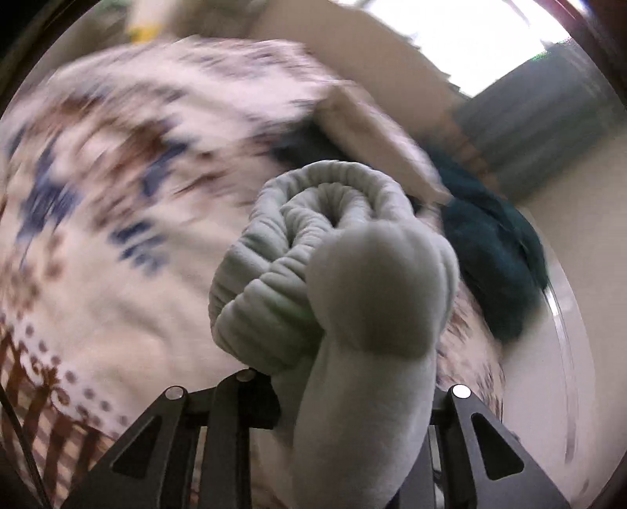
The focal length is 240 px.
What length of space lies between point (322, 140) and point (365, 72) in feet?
4.944

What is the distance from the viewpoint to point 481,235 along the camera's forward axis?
66.5 centimetres

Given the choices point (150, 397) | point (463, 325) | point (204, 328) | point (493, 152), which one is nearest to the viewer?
point (150, 397)

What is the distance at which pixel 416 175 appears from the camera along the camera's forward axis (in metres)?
0.376

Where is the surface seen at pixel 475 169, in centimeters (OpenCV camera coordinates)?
(117.0, -71.0, 139.5)

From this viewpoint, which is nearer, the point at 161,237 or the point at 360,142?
the point at 161,237

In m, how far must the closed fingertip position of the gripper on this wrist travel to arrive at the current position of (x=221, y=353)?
0.115

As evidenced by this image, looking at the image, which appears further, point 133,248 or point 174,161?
point 174,161

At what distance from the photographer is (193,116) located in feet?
0.962

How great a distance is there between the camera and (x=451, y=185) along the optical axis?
2.973 ft

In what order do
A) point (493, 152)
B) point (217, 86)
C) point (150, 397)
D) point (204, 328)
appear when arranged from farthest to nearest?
point (493, 152)
point (217, 86)
point (204, 328)
point (150, 397)

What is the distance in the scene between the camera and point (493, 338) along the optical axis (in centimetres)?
69.5

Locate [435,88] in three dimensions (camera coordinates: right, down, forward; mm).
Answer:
(830, -1248, 1188)

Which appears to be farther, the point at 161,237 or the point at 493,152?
the point at 493,152

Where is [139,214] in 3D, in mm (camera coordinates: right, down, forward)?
(-193, -53, 198)

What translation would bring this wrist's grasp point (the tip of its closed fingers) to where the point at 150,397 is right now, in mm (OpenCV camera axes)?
(-134, 72, 1)

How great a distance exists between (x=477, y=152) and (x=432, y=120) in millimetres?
402

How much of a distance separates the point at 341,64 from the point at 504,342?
6.490 ft

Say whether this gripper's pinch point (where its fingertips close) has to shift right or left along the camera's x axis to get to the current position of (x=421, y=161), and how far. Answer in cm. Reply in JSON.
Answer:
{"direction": "right", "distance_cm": 19.4}

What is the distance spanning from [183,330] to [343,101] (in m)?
0.402

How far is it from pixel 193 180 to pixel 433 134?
66.81 inches

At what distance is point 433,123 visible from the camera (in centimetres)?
137.7

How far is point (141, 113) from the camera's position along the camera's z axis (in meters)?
0.234

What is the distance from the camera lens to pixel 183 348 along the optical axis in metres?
0.170

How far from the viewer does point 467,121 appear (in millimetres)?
1173

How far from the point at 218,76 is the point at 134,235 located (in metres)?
0.443

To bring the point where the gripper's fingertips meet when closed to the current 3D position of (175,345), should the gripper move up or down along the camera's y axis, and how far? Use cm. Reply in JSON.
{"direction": "down", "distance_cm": 3.5}
